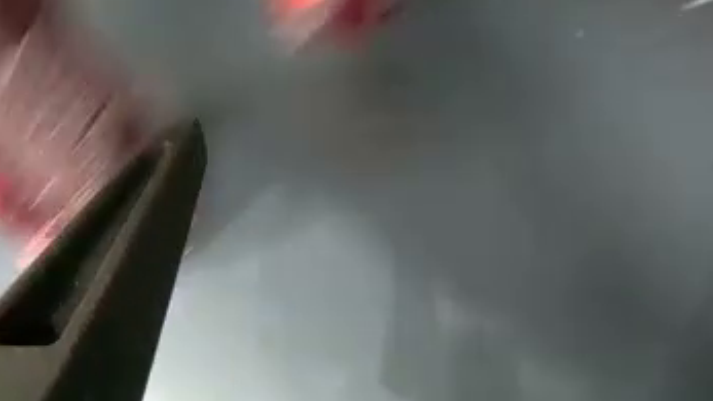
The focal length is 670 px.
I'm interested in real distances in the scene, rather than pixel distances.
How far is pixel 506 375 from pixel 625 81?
16.5 centimetres

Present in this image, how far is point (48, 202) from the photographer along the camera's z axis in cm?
21.9

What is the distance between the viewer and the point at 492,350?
29.1 cm

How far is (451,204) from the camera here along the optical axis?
320 mm

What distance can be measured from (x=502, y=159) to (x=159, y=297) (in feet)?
0.82

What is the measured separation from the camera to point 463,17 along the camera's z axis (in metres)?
0.36

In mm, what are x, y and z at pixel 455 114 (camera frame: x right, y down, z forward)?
(51, -44, 340)

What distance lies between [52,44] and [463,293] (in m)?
0.20

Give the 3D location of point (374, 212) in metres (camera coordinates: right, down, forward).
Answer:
(0.009, 0.006, 0.319)

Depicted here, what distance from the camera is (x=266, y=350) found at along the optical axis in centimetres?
29.6

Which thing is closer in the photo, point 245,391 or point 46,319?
point 46,319

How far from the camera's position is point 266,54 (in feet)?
1.18

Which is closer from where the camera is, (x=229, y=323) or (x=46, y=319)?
(x=46, y=319)

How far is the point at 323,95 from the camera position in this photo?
0.35m

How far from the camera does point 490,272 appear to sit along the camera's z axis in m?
0.30

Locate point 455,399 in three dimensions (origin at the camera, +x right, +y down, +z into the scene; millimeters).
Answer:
(42, 84, 283)

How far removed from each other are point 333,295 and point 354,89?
10.9cm

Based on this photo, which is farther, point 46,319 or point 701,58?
point 701,58

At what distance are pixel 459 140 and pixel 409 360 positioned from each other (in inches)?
4.37

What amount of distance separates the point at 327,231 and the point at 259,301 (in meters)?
0.04

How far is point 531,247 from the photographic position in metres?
0.31
